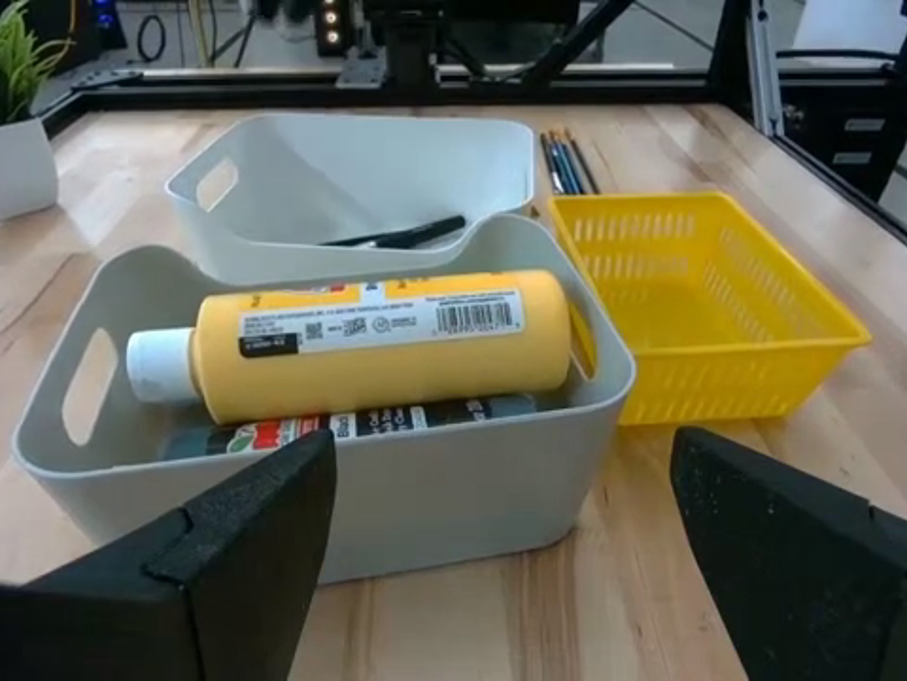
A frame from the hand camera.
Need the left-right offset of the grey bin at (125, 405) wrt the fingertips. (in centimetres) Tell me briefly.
13.7 cm to the left, approximately.
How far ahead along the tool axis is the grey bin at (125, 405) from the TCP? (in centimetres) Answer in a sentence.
I'd say 11.8 cm.
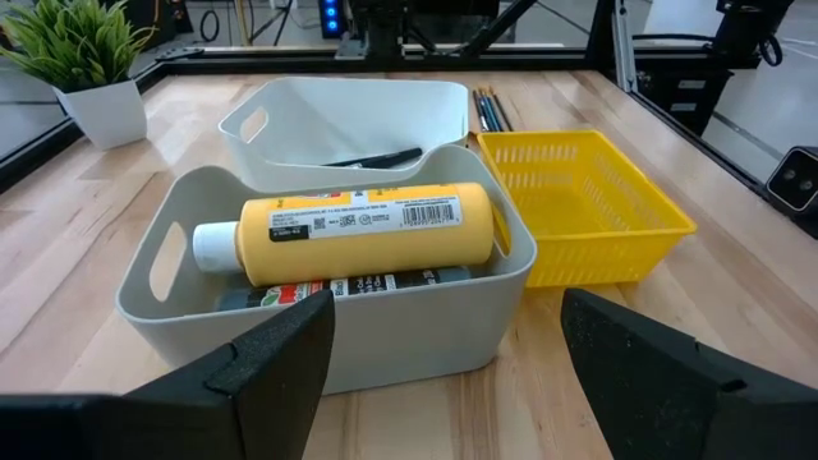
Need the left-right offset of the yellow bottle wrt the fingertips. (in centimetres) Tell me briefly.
3.6 cm to the left, approximately.
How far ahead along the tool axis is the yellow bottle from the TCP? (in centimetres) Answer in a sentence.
I'd say 11.3 cm.
